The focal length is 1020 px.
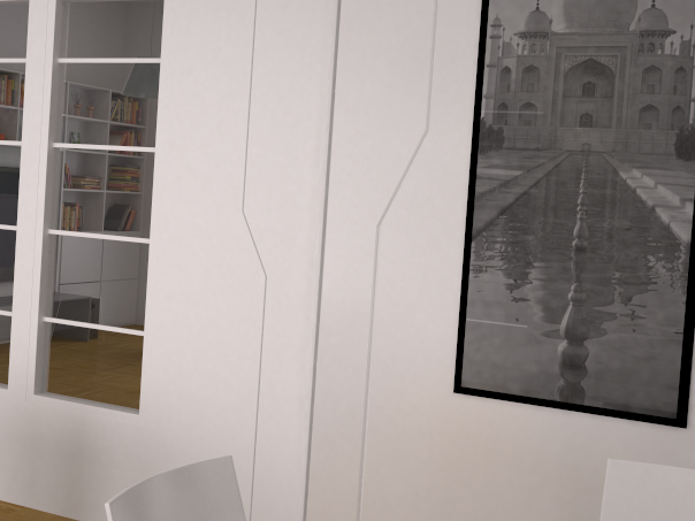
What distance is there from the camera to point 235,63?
4.22m

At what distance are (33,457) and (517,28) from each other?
292cm

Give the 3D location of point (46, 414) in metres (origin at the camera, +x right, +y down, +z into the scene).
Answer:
(-1.39, 0.71, 4.68)

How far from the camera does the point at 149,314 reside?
14.5ft

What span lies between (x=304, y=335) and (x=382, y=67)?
1.12m

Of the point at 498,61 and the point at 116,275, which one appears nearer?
the point at 498,61

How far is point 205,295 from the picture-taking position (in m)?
4.31

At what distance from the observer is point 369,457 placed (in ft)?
12.6

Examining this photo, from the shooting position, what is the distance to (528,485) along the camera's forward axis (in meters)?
3.61

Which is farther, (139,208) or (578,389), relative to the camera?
(139,208)

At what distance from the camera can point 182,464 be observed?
4384 mm

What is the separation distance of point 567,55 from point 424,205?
723 millimetres

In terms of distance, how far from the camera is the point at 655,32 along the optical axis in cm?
337

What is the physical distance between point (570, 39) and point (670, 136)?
1.53ft

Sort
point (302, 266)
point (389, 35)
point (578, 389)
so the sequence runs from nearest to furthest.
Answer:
point (578, 389), point (389, 35), point (302, 266)

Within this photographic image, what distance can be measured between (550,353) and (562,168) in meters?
0.63

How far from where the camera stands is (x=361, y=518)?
3.87 meters

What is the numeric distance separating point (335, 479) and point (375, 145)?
1.27 m

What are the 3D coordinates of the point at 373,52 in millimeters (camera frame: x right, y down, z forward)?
(96, -776, 3791)

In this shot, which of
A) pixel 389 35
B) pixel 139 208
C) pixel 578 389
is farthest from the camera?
pixel 139 208

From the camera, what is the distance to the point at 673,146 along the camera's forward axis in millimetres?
3360

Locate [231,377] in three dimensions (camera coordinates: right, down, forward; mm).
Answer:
(-486, 492, 4272)

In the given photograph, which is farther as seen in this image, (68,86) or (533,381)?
(68,86)
